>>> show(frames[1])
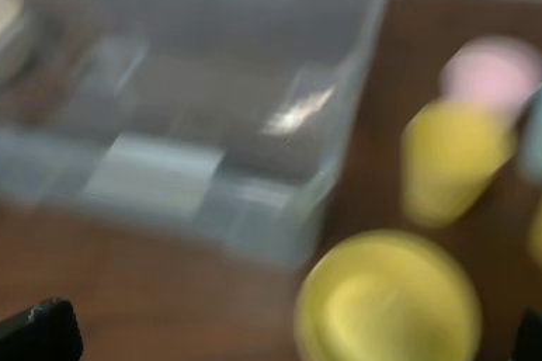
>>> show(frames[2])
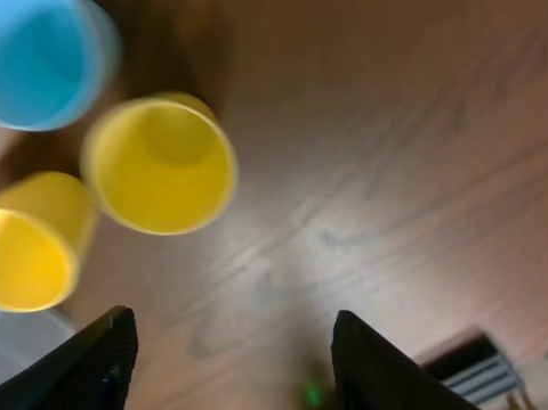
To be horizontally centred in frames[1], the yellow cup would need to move left.
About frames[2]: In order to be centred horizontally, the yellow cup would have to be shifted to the right.
